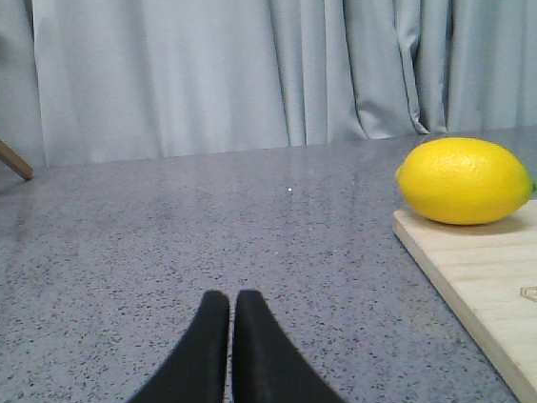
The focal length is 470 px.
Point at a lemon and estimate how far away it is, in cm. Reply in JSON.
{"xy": [464, 181], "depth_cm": 32.4}
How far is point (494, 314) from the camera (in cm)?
25.0
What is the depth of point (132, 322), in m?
0.31
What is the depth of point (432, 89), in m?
0.68
